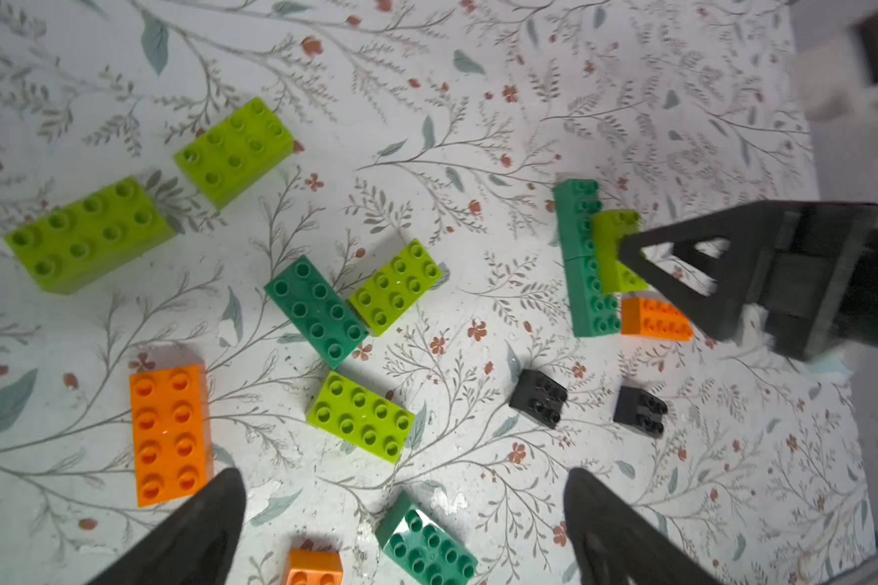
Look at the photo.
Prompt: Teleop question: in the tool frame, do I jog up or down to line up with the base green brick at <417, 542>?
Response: down

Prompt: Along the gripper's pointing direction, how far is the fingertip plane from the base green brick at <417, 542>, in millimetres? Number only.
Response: 61

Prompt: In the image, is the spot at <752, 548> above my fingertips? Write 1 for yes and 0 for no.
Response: 0

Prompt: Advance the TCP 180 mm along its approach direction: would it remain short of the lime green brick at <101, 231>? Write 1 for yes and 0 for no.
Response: 0

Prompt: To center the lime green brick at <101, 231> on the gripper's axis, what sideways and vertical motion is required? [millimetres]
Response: 161 left and 37 up

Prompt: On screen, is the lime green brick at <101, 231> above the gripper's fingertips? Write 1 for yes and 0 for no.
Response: 1

